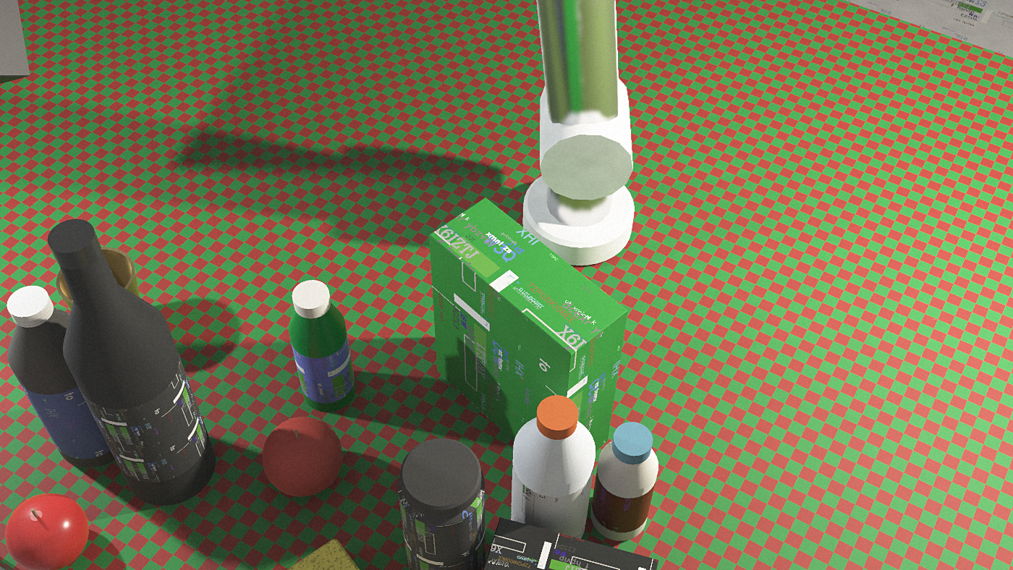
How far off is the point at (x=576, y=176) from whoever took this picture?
103.5 cm
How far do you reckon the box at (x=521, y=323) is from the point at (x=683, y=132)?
47.7 cm
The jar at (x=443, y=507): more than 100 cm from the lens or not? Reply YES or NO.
NO
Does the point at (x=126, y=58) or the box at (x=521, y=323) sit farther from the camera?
the point at (x=126, y=58)
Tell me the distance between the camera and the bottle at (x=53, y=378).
87.1 cm
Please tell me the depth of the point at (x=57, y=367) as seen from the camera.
86.9 cm
